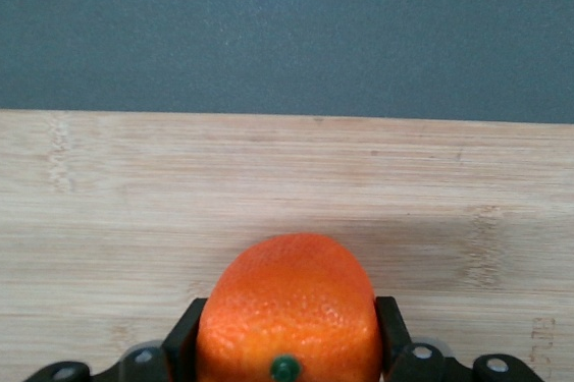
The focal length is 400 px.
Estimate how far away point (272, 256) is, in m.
0.133
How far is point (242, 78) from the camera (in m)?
0.176
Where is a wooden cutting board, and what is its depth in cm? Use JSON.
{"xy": [476, 223], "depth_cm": 16.8}
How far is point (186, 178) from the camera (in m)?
0.168
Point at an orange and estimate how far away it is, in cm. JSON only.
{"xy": [289, 338], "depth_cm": 11.4}
